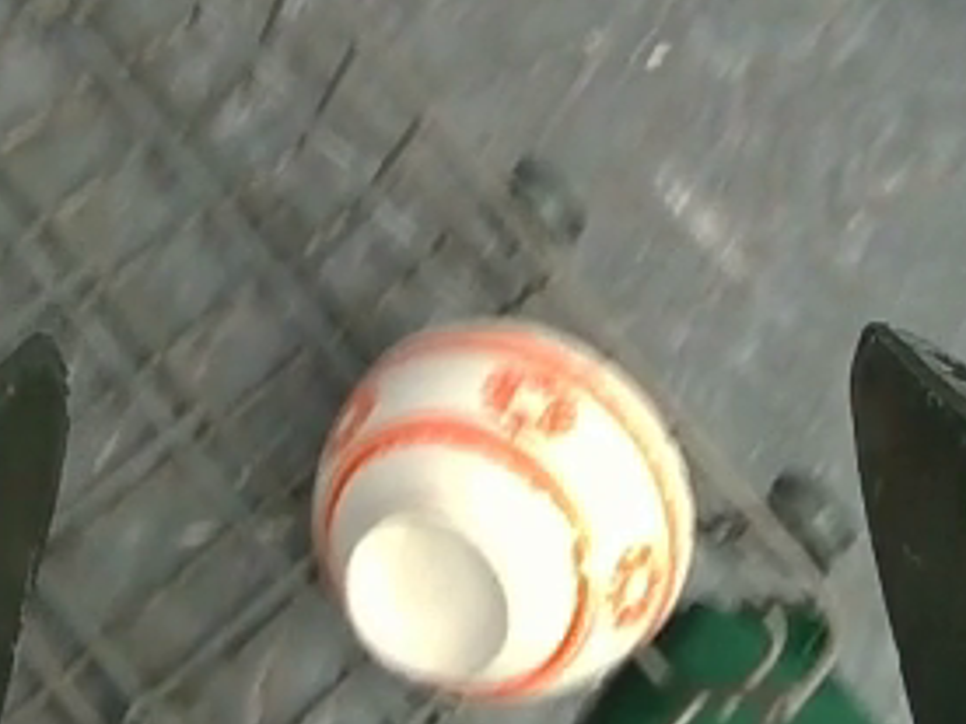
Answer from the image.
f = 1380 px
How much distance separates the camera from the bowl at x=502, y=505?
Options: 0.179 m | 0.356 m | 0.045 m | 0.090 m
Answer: 0.356 m
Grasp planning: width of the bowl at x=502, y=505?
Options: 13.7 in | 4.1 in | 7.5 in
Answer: 4.1 in
